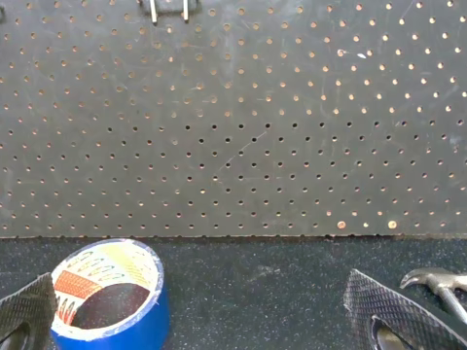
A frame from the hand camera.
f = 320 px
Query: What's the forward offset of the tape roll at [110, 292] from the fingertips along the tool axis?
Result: Close to 12.3 cm.
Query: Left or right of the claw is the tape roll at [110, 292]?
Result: Left for the tape roll at [110, 292].
